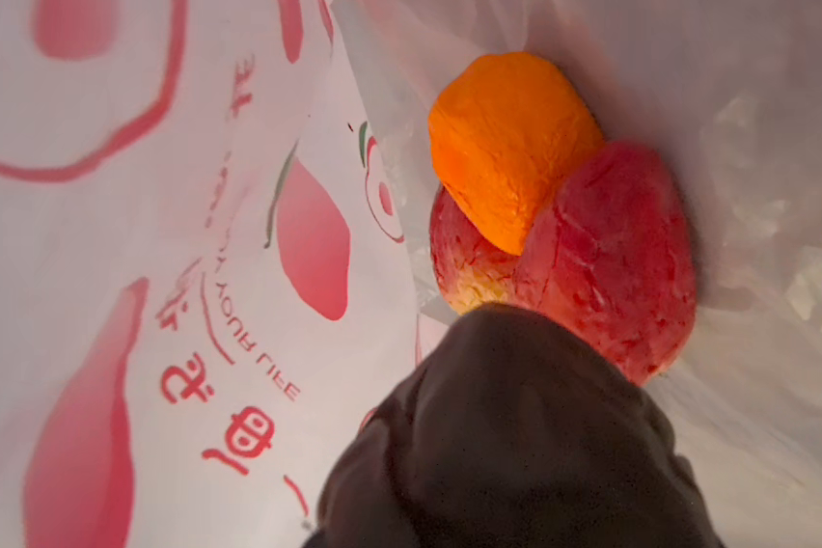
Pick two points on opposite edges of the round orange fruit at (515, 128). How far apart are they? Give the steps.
Physical span ≈ 4.8 cm
Opposite edges: (457, 205), (560, 70)
Span in the image = √((560 - 457)² + (205 - 70)²) = 170 px
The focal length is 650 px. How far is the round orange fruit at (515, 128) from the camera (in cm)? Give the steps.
Distance from the camera = focal length × physical span / span in the image = 650 × 4.8 / 170 = 18.4 cm
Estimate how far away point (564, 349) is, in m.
0.090
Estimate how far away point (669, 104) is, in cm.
16.5
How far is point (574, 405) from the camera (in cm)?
8.3
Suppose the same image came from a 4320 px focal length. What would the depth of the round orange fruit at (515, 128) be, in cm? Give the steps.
Distance from the camera = focal length × physical span / span in the image = 4320 × 4.8 / 170 = 122.0 cm
